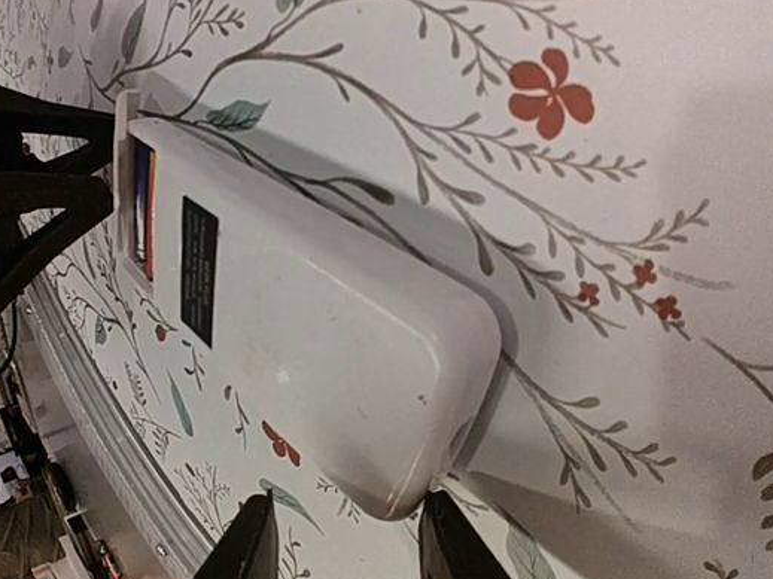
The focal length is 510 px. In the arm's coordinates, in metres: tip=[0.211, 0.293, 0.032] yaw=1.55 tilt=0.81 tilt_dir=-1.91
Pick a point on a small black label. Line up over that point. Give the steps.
Small black label: at (200, 225)
Going straight down, the gripper lands at: (355, 510)
Gap right in the image ≈ -0.049 m
Gap up in the image ≈ 0.054 m
Image right, in the arm's axes = (cos(yaw), sin(yaw)) = (cos(1.55), sin(1.55)) = (0.021, 1.000)
Image up, in the arm's axes = (-sin(yaw), cos(yaw)) = (-1.000, 0.021)
Move = gap right × image right + gap up × image up = -0.049 × (0.021, 1.000) + 0.054 × (-1.000, 0.021) = (-0.055, -0.048) m
New position = tip + move = (0.211, 0.293) + (-0.055, -0.048) = (0.156, 0.245) m
Length of the move = √((-0.055)² + (-0.048)²) = 0.073 m
Lined up before the move (within 0.02 m)? 0.073 ≥ 0.02, so no
